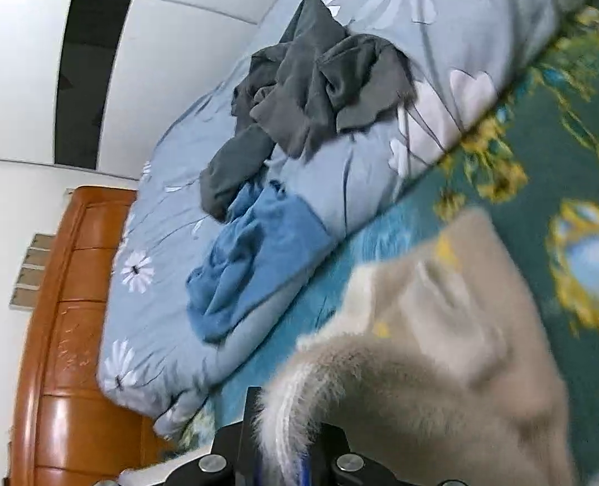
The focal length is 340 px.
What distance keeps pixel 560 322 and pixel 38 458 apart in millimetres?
1333

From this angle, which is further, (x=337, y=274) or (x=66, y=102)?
(x=66, y=102)

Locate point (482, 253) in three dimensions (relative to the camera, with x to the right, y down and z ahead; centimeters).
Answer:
(11.4, 0.2, 19.3)

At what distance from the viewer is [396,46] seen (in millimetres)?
260

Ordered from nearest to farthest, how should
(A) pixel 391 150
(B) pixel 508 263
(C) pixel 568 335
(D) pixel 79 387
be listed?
(C) pixel 568 335, (B) pixel 508 263, (A) pixel 391 150, (D) pixel 79 387

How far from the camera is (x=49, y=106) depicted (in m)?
1.353

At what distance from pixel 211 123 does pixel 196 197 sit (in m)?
0.325

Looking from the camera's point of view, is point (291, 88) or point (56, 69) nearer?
point (291, 88)

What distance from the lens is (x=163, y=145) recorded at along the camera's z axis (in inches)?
52.18

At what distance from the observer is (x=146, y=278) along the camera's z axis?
97.6 cm

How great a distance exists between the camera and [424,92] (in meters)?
0.254

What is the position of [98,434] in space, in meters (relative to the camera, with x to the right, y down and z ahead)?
(-0.677, 0.617, 0.874)

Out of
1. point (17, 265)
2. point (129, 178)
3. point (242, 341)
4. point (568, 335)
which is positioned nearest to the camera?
point (568, 335)

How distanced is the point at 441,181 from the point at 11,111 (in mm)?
2078

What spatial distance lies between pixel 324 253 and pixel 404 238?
0.111 m

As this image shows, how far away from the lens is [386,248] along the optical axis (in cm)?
32.3

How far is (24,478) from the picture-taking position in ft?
2.136

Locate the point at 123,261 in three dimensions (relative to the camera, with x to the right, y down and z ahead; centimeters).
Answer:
(-59.3, 4.5, 105.8)

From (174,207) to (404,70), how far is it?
0.946 metres

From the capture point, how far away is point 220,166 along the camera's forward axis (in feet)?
1.909

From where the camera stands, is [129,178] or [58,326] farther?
[129,178]

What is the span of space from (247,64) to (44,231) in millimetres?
1256

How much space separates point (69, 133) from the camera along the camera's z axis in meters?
1.512
